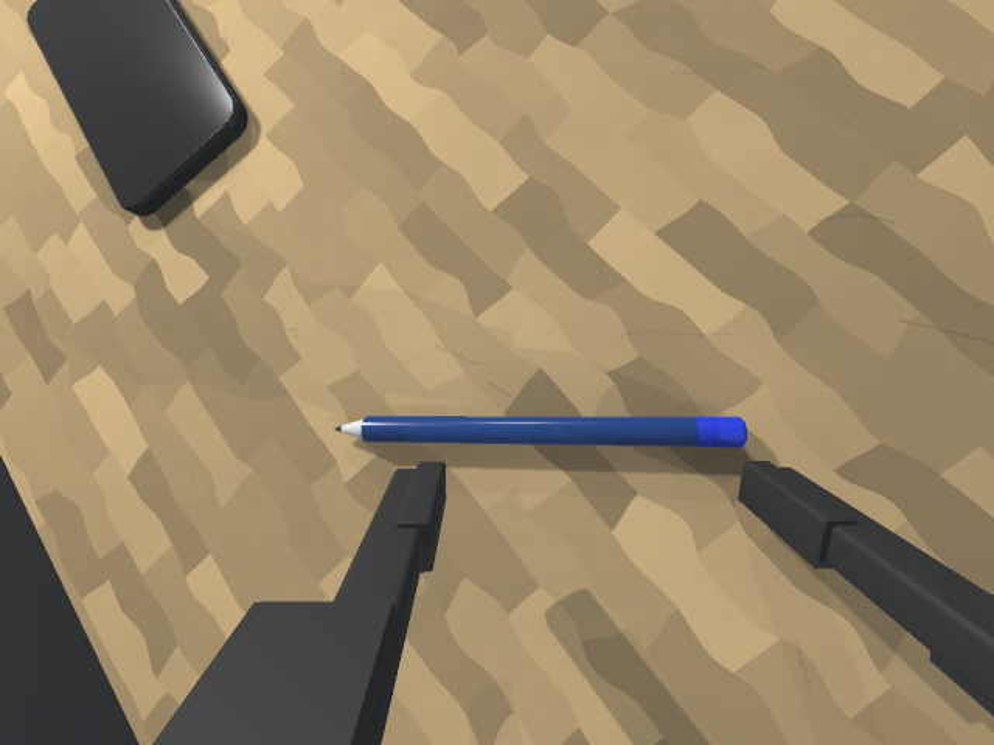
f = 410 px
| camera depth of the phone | 19 cm |
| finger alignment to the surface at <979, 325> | Right 11 cm, up 4 cm |
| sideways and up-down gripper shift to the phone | Left 19 cm, up 14 cm |
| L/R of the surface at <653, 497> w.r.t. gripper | Right |
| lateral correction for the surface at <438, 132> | Left |
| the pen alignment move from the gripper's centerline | Left 1 cm, up 1 cm |
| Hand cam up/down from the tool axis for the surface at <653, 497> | Down |
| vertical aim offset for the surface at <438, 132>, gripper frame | Up 11 cm |
